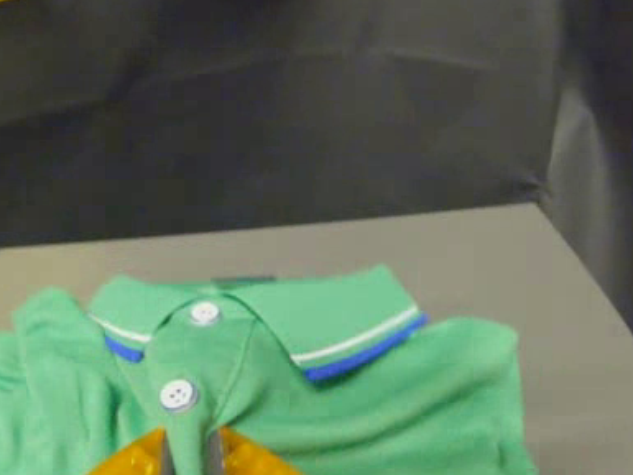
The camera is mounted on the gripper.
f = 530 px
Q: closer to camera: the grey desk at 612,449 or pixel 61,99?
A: The grey desk at 612,449
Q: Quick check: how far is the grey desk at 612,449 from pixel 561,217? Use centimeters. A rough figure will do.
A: 53 cm
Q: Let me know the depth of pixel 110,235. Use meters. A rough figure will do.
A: 0.68 m
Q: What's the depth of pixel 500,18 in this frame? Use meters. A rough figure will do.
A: 0.55 m
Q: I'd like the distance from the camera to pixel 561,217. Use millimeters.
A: 660 mm
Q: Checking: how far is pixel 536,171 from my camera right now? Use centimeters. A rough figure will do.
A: 67 cm
